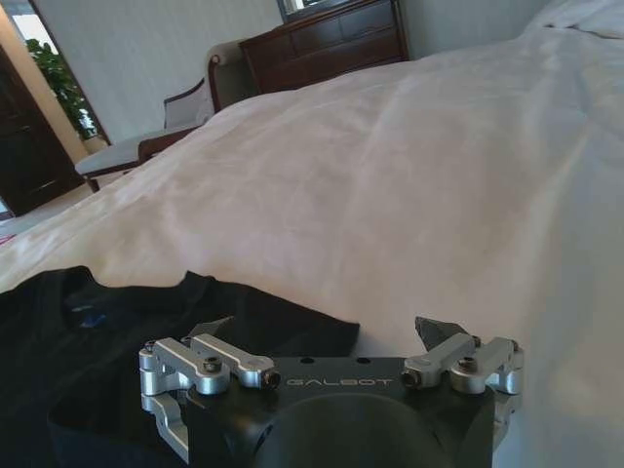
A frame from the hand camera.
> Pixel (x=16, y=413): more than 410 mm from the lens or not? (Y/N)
N.
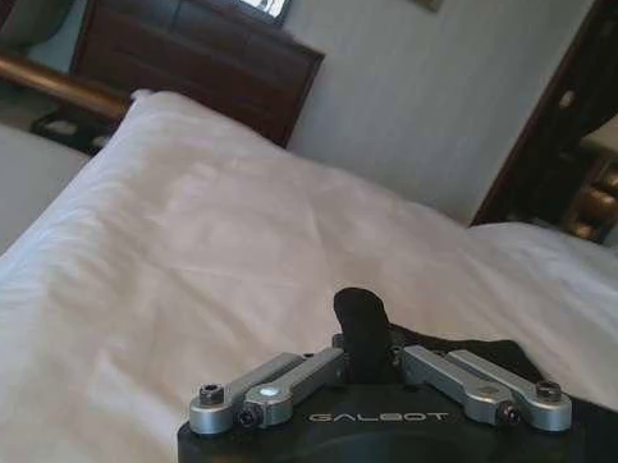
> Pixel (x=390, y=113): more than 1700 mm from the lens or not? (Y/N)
Y.
